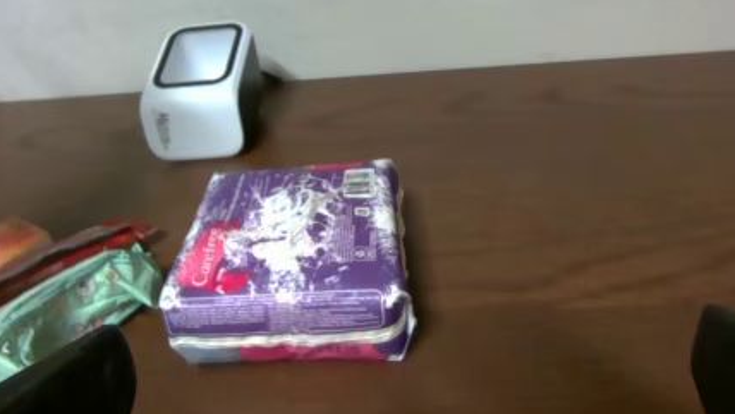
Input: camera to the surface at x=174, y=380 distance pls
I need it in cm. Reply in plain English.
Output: Measured from the camera, the surface at x=174, y=380 is 31.3 centimeters away.
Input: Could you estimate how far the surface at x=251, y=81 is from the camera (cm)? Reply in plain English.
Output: From the lens, the surface at x=251, y=81 is about 52.3 centimeters away.
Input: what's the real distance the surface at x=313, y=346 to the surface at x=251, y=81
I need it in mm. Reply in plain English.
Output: The 3D distance between the surface at x=313, y=346 and the surface at x=251, y=81 comes to 309 millimeters.
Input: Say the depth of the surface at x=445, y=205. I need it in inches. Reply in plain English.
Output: The distance between the lens and the surface at x=445, y=205 is 15.9 inches.
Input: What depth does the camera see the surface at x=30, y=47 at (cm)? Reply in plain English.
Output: The distance between the lens and the surface at x=30, y=47 is 62.7 centimeters.
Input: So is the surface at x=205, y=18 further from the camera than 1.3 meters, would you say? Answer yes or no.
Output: no
